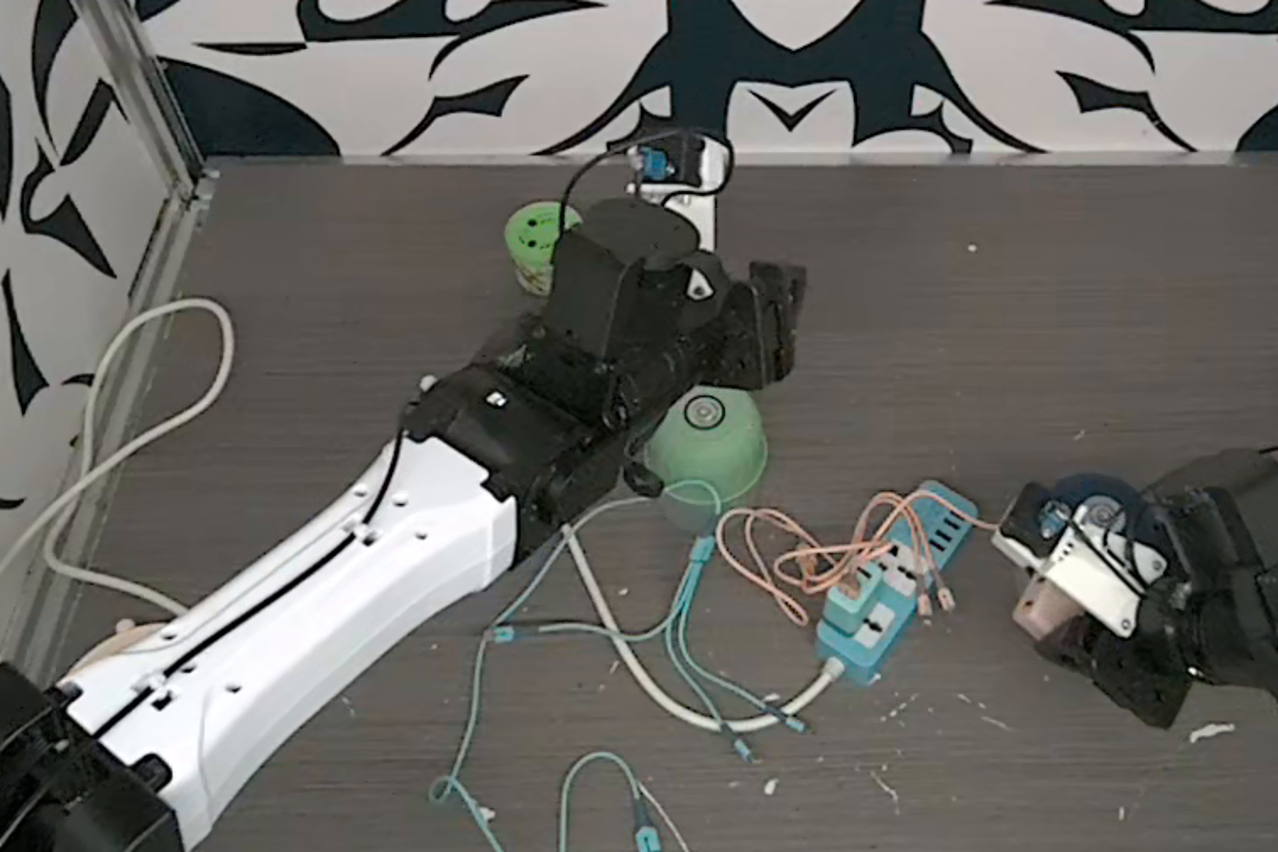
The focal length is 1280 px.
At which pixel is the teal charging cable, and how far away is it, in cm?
(639, 563), 94.7 cm
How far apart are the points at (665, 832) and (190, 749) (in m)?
0.478
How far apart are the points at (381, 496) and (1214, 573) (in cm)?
40.4
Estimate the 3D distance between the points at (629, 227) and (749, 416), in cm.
34.3
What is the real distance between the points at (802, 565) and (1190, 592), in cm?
30.7
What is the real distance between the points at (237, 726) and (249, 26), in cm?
83.9
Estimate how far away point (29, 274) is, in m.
0.991
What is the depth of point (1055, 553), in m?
0.707
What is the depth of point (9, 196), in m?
0.992
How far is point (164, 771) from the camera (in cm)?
42.7
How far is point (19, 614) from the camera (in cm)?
98.3
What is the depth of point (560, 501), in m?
0.568
